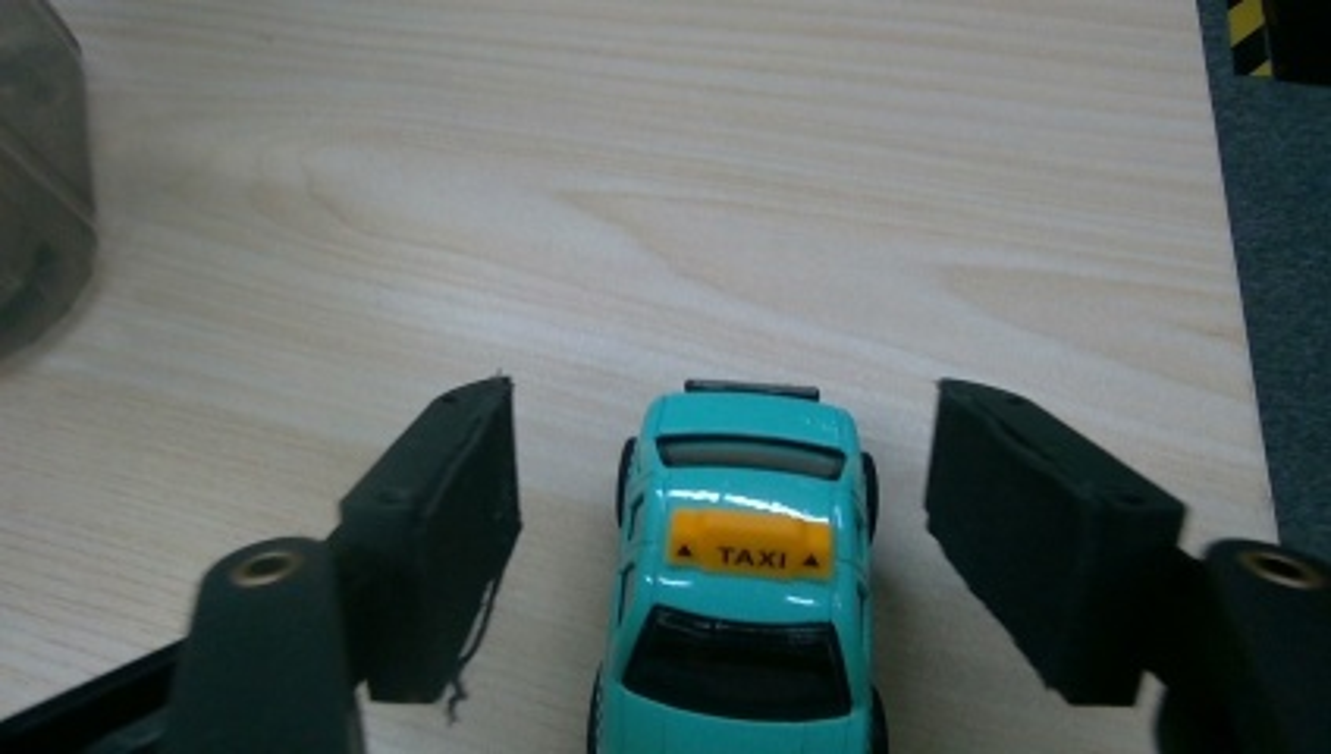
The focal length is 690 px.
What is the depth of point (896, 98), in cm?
17.2
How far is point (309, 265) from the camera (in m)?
0.16
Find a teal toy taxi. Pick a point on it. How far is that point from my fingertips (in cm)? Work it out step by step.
Where the fingertips would meet: at (718, 416), depth ≈ 11.2 cm
Teal toy taxi: at (736, 664), depth ≈ 8.7 cm
Forward = object depth - fingertip depth = 8.7 - 11.2 = -2.5 cm
Right of the fingertips ≈ 0.0 cm
Down from the fingertips ≈ 3.0 cm
Straight-line distance = √(forward² + right² + down²) = √((-2.5)² + 0.0² + 3.0²) = 3.9 cm
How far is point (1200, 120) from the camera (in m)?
0.16
